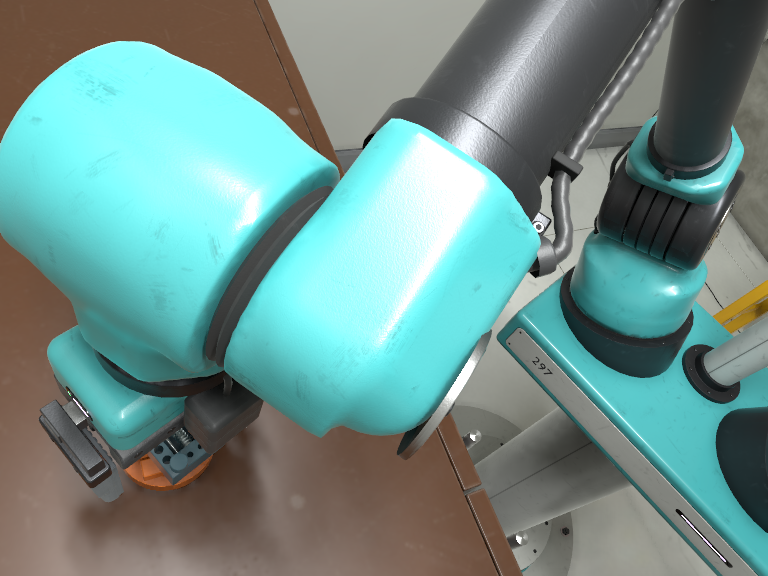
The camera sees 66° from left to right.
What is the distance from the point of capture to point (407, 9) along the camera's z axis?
1.527m

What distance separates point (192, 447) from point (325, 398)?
25.6cm

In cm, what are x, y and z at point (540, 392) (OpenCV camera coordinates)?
(46.5, 31.0, 174.4)

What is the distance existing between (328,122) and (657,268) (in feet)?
4.134

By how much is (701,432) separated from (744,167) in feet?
6.836

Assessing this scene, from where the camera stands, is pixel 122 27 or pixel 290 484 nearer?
pixel 290 484

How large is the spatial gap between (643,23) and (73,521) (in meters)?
0.412

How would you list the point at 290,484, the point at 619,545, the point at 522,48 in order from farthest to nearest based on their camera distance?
the point at 619,545
the point at 290,484
the point at 522,48

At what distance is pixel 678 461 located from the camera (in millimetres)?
744

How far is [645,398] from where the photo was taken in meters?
0.782

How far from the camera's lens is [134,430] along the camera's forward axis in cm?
24.4

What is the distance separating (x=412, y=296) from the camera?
0.156 metres

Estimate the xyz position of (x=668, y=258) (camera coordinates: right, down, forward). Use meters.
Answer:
(0.337, -0.035, 0.695)

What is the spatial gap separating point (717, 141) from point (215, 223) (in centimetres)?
56.2

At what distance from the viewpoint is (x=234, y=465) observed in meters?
0.419

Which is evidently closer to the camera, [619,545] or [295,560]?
[295,560]

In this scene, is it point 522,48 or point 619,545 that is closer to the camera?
point 522,48

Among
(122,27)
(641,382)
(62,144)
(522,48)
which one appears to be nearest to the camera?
(62,144)

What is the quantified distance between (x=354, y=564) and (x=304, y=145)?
32.5cm

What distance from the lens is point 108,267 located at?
0.158 meters

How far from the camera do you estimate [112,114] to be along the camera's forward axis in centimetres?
15.8

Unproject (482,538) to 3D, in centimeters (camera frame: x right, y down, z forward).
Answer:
(7.4, 18.8, 44.2)

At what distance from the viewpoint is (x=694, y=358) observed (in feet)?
2.746
